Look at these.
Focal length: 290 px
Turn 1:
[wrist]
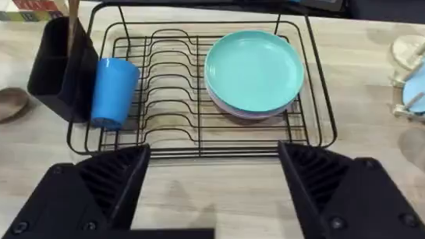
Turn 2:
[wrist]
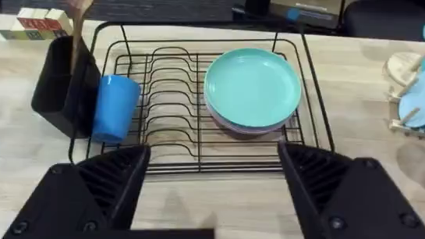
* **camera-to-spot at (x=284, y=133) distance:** 54.3 cm
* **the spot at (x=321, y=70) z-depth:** 62.4 cm
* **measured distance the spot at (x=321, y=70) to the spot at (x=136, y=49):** 41.2 cm
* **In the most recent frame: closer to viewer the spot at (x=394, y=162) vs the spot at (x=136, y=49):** the spot at (x=394, y=162)
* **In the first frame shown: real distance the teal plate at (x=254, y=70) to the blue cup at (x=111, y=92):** 25.3 cm
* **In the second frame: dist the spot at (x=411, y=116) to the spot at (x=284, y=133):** 23.0 cm
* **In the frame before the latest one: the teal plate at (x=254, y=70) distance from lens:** 52.5 cm
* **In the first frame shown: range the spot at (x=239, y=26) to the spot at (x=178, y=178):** 36.6 cm
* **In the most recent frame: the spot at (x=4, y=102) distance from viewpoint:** 57.0 cm
